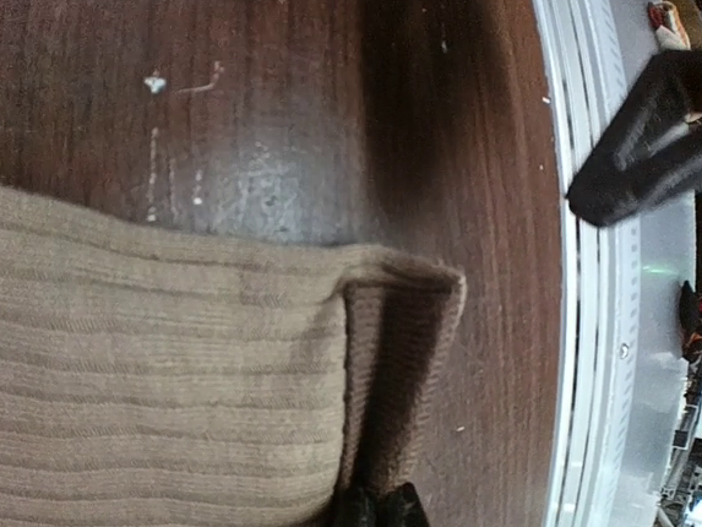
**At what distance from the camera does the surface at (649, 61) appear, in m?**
approximately 0.094 meters

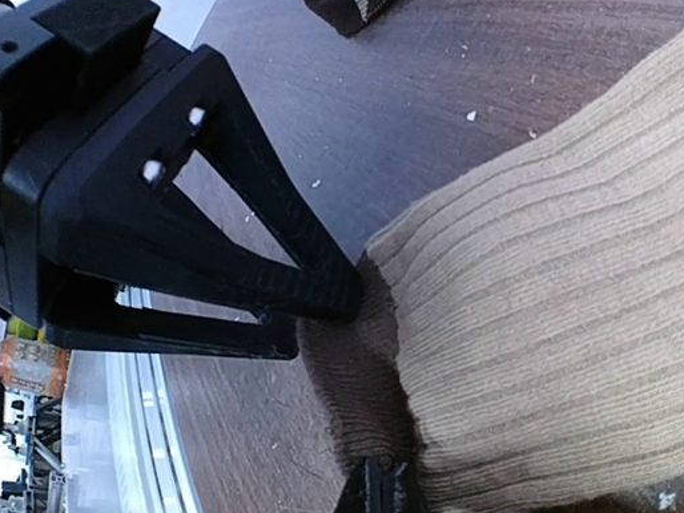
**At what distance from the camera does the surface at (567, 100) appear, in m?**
approximately 0.091 meters

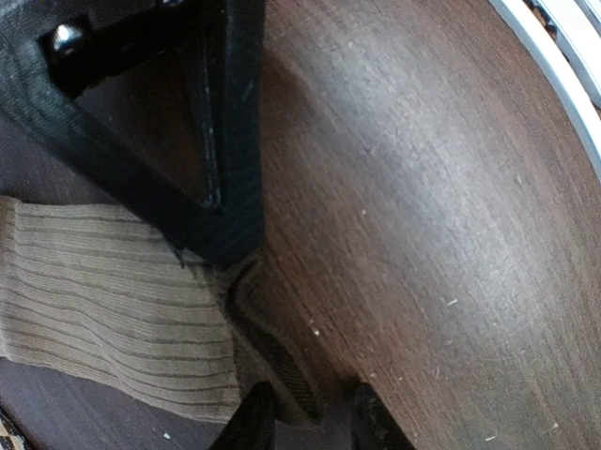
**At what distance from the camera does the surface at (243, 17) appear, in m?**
approximately 0.054 meters

